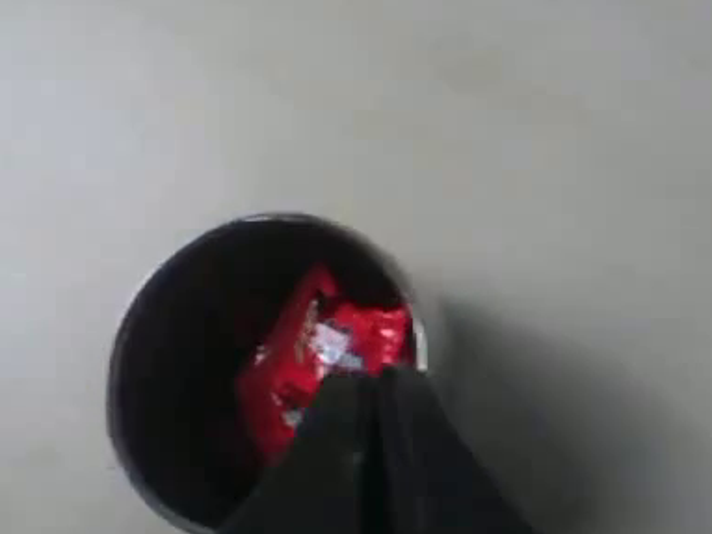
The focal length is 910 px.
Query: which is deeper the red candy at pixel x=316, y=343 or the point at x=664, y=146
Result: The point at x=664, y=146.
Query: From this vantage point, how far off is the cup at pixel x=158, y=322? (in m) No need to be exact.
Result: About 0.20 m from the camera.
Query: From where this photo was taken, how far away is the point at x=547, y=62? (in m) No need to be exact.
Result: Looks like 0.27 m.
